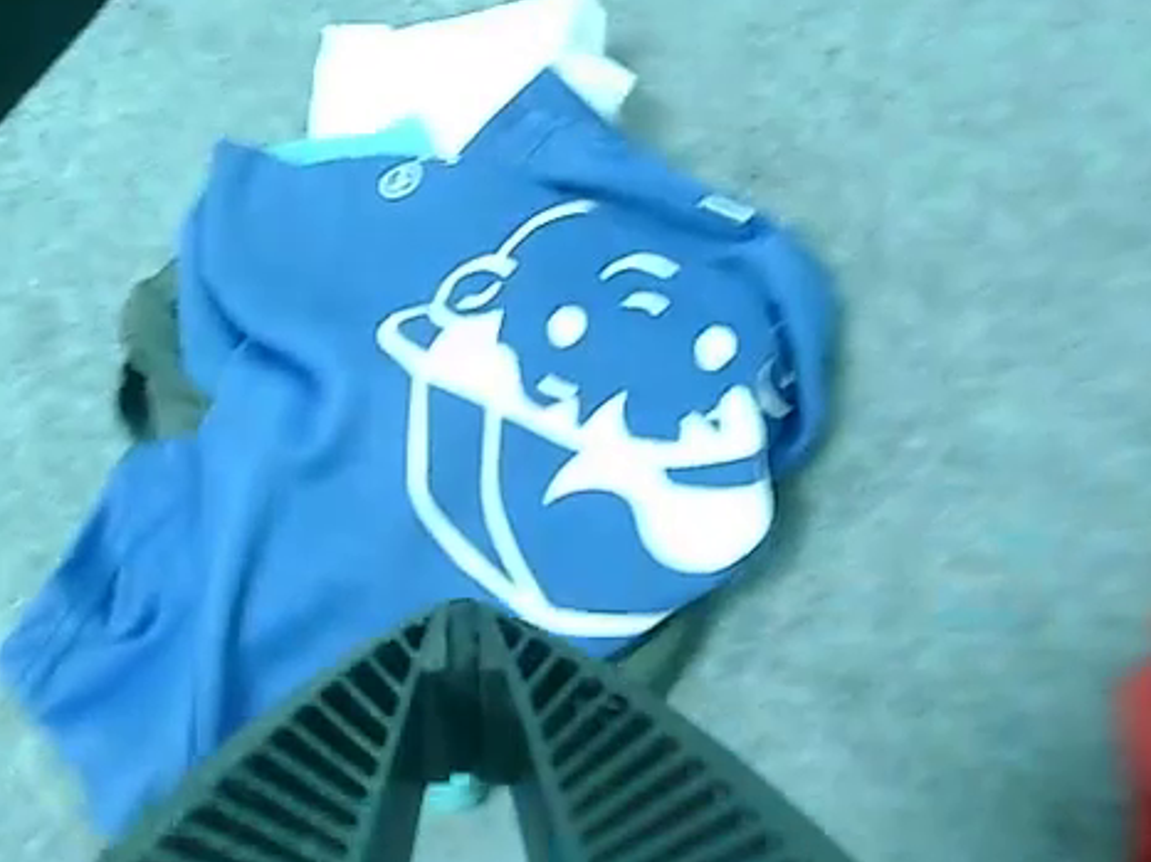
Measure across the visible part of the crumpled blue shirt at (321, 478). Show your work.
Actual size ≈ 26.2 cm
Opposite edges: (36, 720), (683, 173)
Size in the image = √((683 - 36)² + (720 - 173)²) = 847 px
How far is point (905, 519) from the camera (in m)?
0.337
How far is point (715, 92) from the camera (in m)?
0.433
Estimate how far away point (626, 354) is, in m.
0.315
